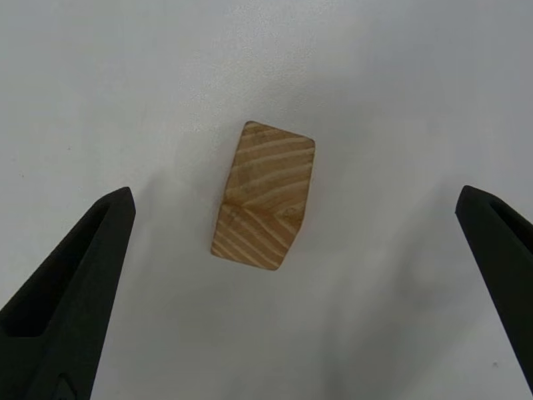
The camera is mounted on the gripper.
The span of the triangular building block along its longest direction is 1.9 inches.
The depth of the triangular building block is 5.1 inches.
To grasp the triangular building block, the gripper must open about 1.0 inches.
